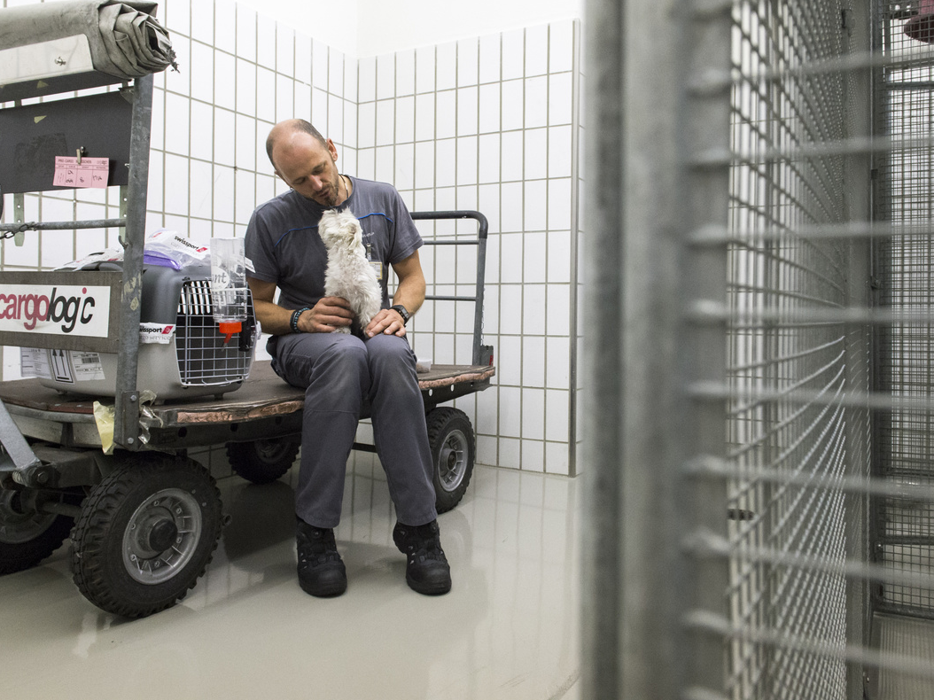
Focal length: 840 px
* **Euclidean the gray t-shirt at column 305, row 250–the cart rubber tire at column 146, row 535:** 2.9 ft.
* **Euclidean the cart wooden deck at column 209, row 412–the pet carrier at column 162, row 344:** 0.6 ft.
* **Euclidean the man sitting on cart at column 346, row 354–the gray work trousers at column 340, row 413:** 0.5 ft.
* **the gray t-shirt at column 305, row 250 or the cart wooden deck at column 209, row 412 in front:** The cart wooden deck.
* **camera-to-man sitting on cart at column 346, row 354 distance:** 7.1 ft.
